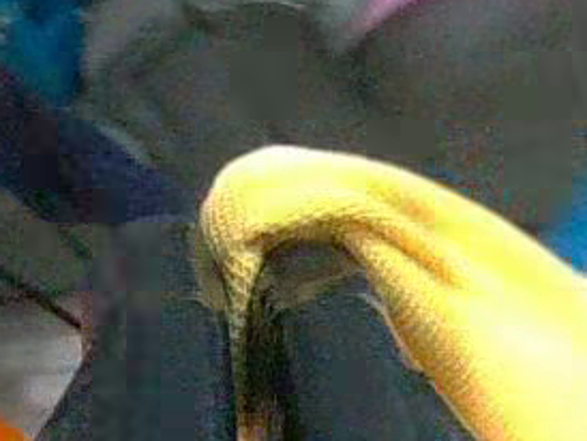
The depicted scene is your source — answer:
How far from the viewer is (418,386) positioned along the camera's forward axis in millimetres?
68

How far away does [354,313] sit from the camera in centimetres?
7.3

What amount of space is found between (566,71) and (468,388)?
0.925 m

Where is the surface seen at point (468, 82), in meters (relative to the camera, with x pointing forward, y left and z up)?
(0.991, -0.189, 0.152)

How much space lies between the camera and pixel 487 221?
0.100m

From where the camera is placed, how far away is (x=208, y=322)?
0.237ft

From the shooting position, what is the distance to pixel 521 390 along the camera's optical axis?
9.4cm

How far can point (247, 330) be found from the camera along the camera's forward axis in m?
0.084

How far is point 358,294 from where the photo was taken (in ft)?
0.250

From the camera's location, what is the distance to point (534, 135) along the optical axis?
1027 mm

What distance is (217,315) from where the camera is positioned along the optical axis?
0.243ft

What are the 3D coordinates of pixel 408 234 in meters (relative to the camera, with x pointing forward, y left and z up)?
(0.093, -0.012, -0.002)

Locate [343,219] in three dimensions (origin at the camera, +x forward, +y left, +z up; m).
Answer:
(0.090, -0.005, 0.000)
